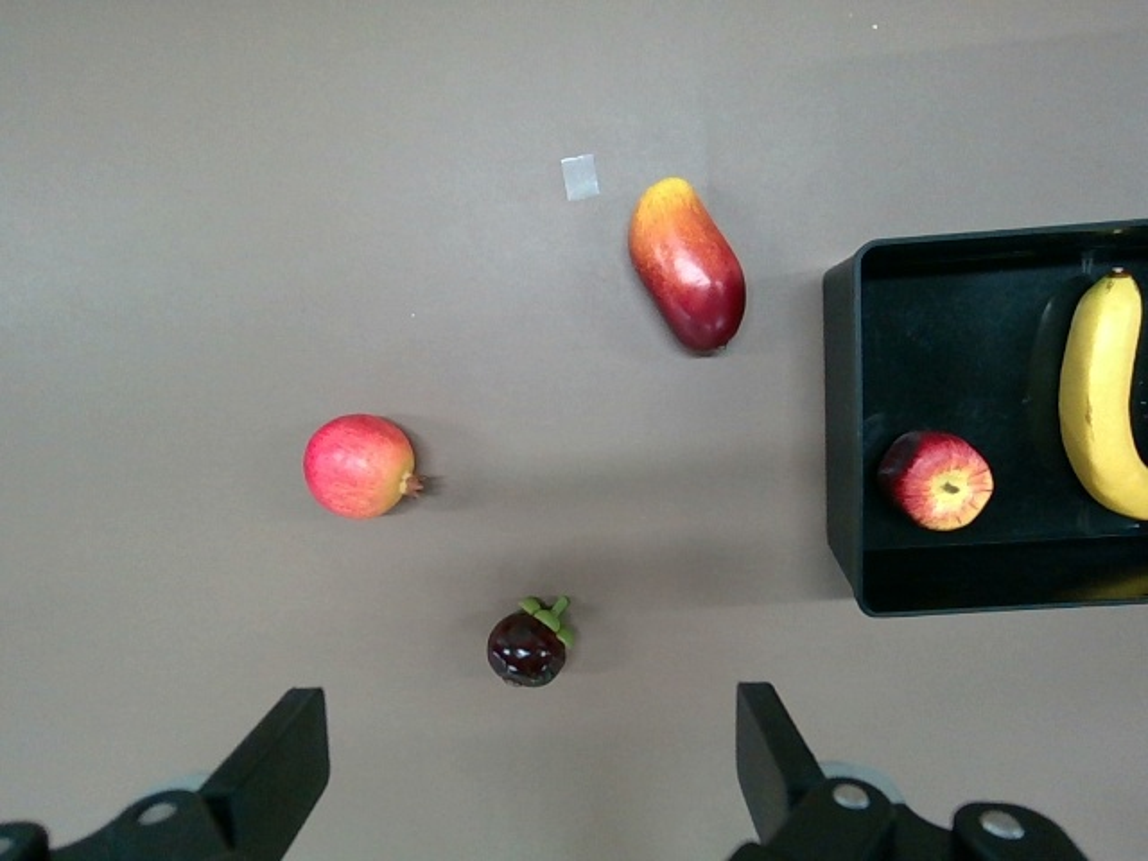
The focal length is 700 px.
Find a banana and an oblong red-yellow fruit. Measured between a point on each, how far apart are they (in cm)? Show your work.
Banana: at (1105, 461), depth ~ 49.2 cm
Oblong red-yellow fruit: at (684, 259), depth ~ 46.5 cm
Offset across the image ~ 33.5 cm
Depth offset = 49.2 - 46.5 = 2.7 cm
Straight-line distance = sqrt(offset across the image**2 + depth offset**2) = sqrt(33.5**2 + 2.7**2) = 33.6 cm
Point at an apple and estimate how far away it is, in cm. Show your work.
Pixel: (935, 476)
Opposite edges: (897, 439), (974, 516)
Span in pixels = sqrt((974 - 897)**2 + (516 - 439)**2) = 109 px
Real span ~ 7.3 cm
Distance = focal length * real span / span in pixels = 700 * 7.3 / 109 = 46.9 cm
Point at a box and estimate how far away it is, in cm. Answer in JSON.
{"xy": [946, 327], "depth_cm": 51.7}
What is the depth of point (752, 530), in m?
0.550
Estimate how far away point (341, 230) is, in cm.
52.5
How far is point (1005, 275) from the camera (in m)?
0.508
